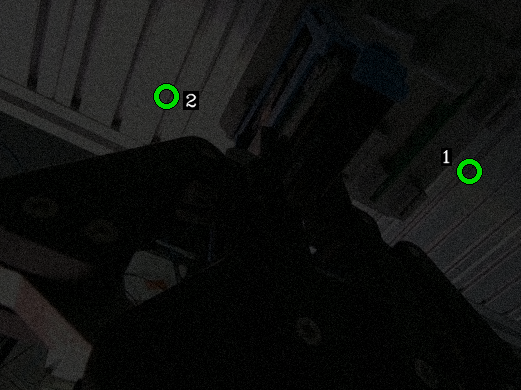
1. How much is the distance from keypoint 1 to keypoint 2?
About 11.7 inches.
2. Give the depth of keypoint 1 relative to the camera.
It's roughly 13.1 inches from the lens.
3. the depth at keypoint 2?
The camera is 12.4 inches from keypoint 2.
